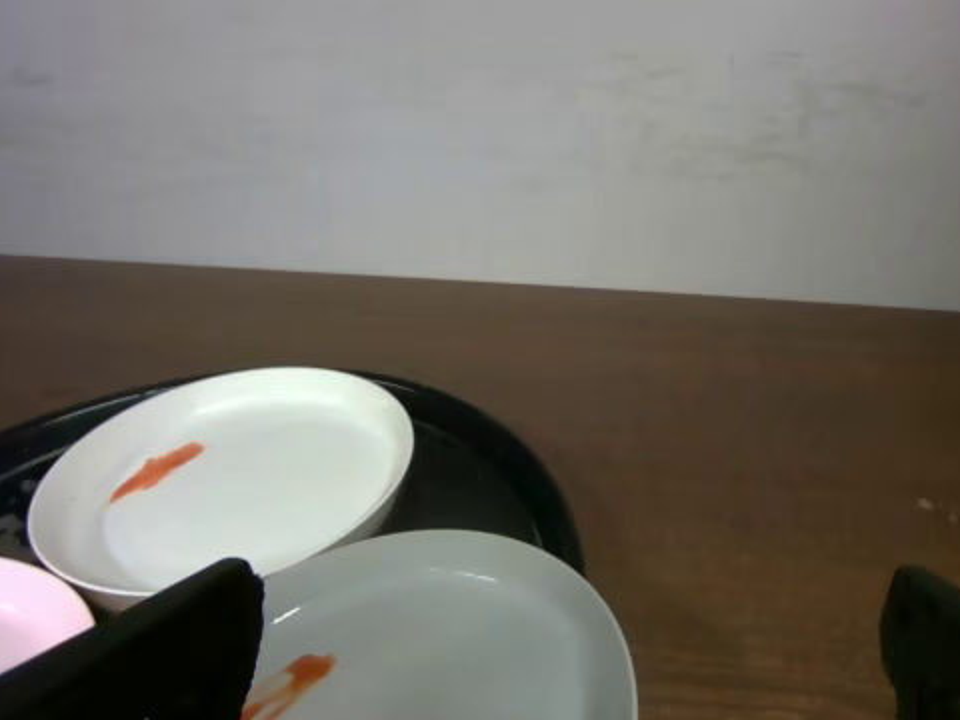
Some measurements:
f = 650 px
**Question:** Along the approach axis only, how far from the fingertips to the white plate located at (287, 439)? [m] Round it.
**Answer:** About 0.27 meters along the axis.

**Question:** can u tell if the white plate located at (287, 439) is left or right of gripper
**Answer:** left

**Question:** Should the hand be moved left or right to match up with the tray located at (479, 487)?
**Answer:** Left, no doubt.

**Question:** Teleop check — nudging the hand 0.5 meters forward, would it still be short of the tray?
**Answer:** no

